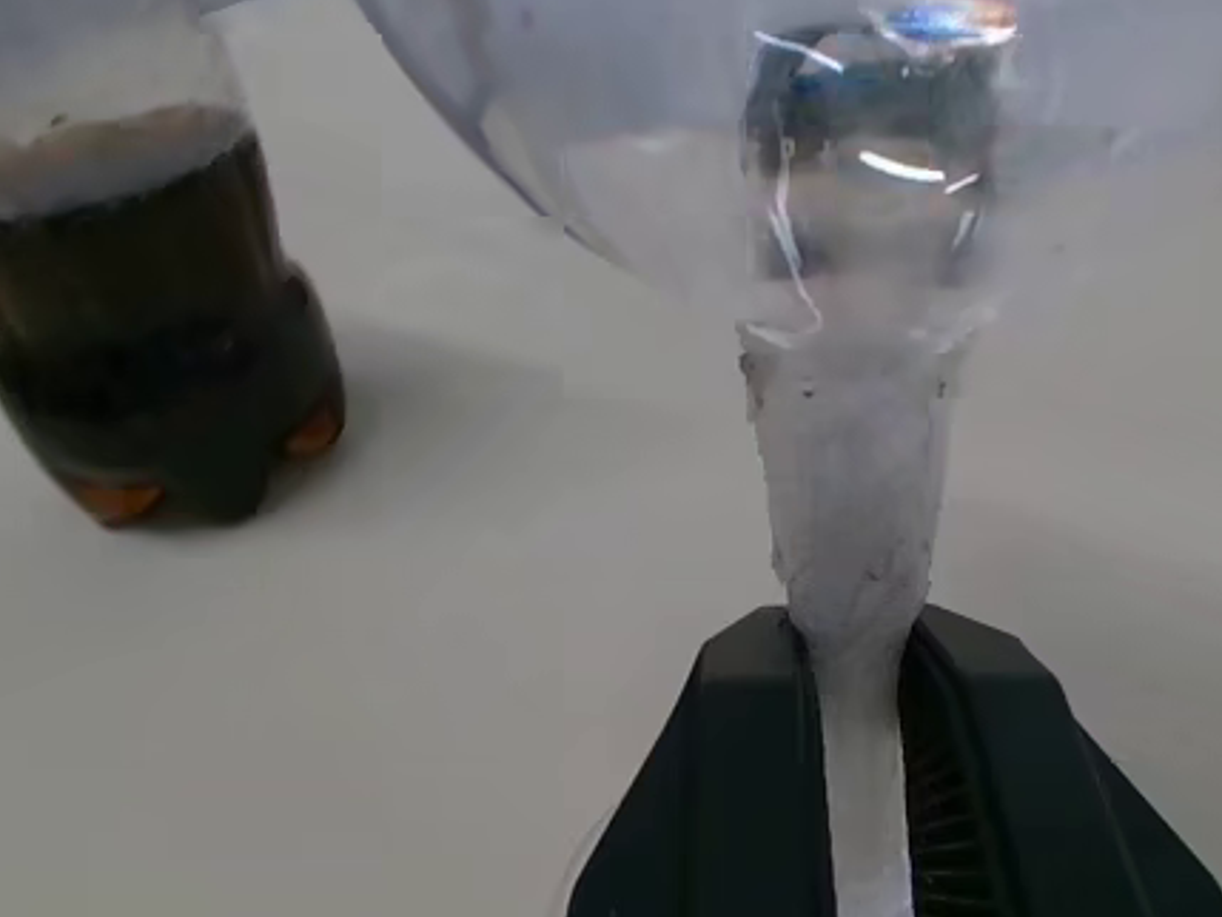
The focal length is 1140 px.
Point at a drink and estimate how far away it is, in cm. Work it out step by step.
Position in the image: (160, 351)
Opposite edges: (57, 119), (209, 519)
Apparent span = √((209 - 57)² + (519 - 119)²) = 428 px
Actual span ≈ 7.5 cm
Depth = focal length × actual span / apparent span = 1140 × 7.5 / 428 = 20.0 cm
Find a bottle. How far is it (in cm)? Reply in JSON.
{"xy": [41, 101], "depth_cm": 18.4}
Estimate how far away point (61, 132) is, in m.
0.19
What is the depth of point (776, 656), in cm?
8.2
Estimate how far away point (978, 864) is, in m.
0.07
